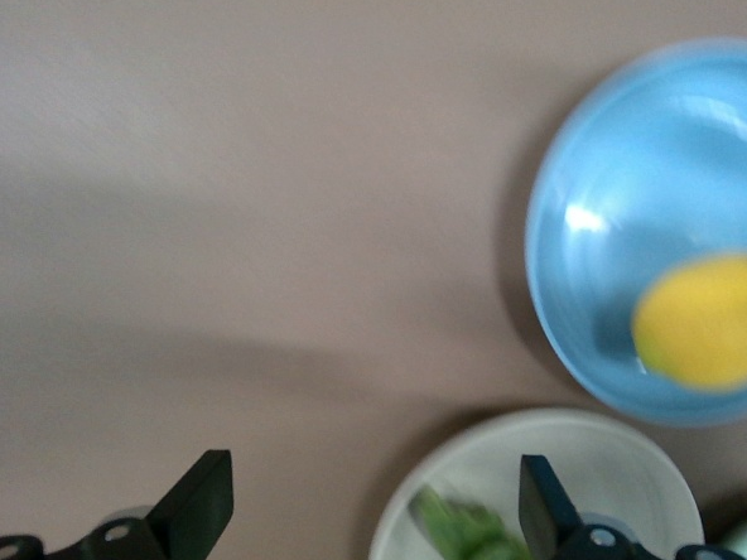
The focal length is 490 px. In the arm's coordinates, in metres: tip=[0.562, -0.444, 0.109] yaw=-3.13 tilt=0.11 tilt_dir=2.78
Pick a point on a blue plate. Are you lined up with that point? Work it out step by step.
Blue plate: pixel (676, 164)
Where the gripper would land: (368, 379)
Gap right in the picture ~ 0.172 m
Gap up in the picture ~ 0.115 m
Picture right, in the arm's axes = (cos(yaw), sin(yaw)) = (cos(-3.13), sin(-3.13)) = (-1.000, -0.012)
Picture up, in the arm's axes = (-sin(yaw), cos(yaw)) = (0.012, -1.000)
Move = gap right * picture right + gap up * picture up = 0.172 * (-1.000, -0.012) + 0.115 * (0.012, -1.000) = (-0.171, -0.117) m
Target = tip + move = (0.562, -0.444) + (-0.171, -0.117) = (0.391, -0.561) m
Length of the move = sqrt((-0.171)**2 + (-0.117)**2) = 0.207 m
Lined up (within 0.02 m)? 0.207 >= 0.02, so no
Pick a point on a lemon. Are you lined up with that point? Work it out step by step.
Lemon: pixel (722, 318)
Where the gripper would land: (368, 379)
Gap right in the picture ~ 0.159 m
Gap up in the picture ~ 0.040 m
Picture right, in the arm's axes = (cos(yaw), sin(yaw)) = (cos(-3.13), sin(-3.13)) = (-1.000, -0.012)
Picture up, in the arm's axes = (-sin(yaw), cos(yaw)) = (0.012, -1.000)
Move = gap right * picture right + gap up * picture up = 0.159 * (-1.000, -0.012) + 0.040 * (0.012, -1.000) = (-0.159, -0.042) m
Target = tip + move = (0.562, -0.444) + (-0.159, -0.042) = (0.403, -0.486) m
Length of the move = sqrt((-0.159)**2 + (-0.042)**2) = 0.164 m
Lined up (within 0.02 m)? 0.164 >= 0.02, so no
